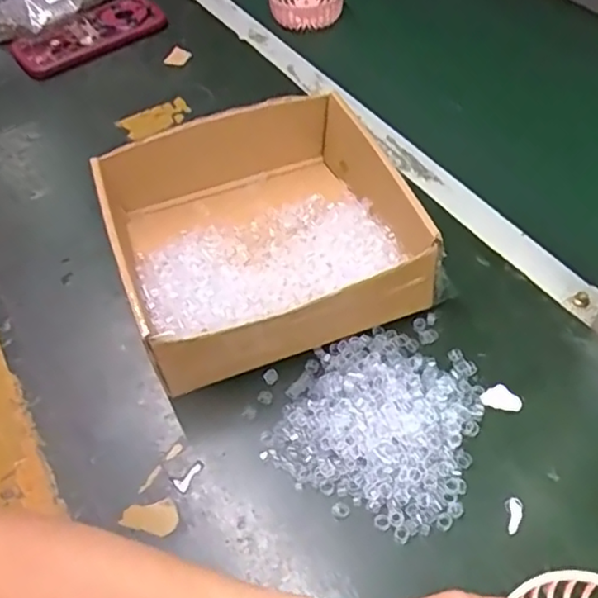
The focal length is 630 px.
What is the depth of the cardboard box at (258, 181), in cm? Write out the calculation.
Opposite edges: (126, 297), (415, 194)
Actual size ~ 23.3 cm
Size in the image = sqrt((415 - 126)**2 + (297 - 194)**2) = 307 px
Depth = focal length * actual size / size in the image = 630 * 23.3 / 307 = 47.8 cm
